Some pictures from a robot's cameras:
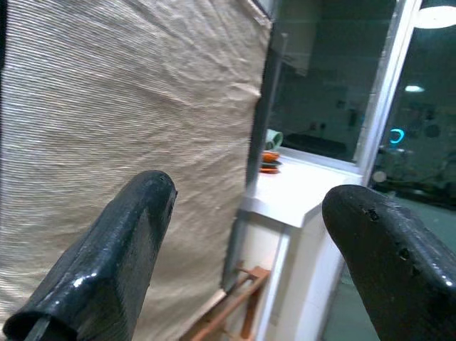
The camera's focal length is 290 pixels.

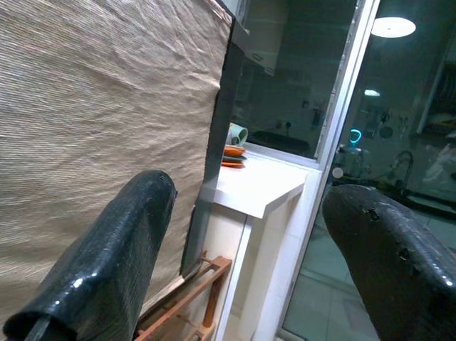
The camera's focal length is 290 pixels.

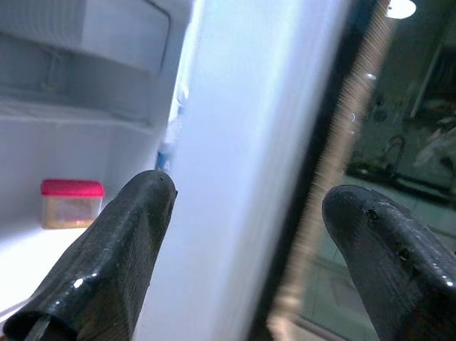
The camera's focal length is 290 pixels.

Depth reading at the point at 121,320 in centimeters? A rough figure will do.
The camera is 6 cm from the point at 121,320.
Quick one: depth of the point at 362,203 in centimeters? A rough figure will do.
Its depth is about 8 cm.
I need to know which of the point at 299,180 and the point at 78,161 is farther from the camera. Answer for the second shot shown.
My answer is the point at 299,180.
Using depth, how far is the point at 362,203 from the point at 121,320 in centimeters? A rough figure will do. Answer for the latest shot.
7 cm
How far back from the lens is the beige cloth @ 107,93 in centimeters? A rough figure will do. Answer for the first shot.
Around 22 cm.
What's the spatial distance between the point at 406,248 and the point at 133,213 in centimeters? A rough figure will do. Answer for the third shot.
roughly 6 cm
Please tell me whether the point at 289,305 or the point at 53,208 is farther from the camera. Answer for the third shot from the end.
I think the point at 289,305.
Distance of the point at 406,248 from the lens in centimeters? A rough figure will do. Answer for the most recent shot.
I'd estimate 6 cm.
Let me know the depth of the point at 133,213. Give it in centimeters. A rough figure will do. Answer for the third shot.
Depth: 7 cm.
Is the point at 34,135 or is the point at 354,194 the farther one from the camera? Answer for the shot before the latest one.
The point at 34,135, by depth.
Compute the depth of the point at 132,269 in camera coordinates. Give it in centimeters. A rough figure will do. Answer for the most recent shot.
That's 7 cm.
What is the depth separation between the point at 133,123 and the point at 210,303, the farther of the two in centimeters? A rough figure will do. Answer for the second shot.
About 39 cm.
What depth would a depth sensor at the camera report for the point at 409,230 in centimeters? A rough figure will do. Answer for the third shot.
Depth: 6 cm.
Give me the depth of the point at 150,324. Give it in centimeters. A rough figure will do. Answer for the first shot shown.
Maybe 34 cm.
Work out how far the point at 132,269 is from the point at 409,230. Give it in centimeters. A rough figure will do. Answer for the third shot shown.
Looks like 6 cm.
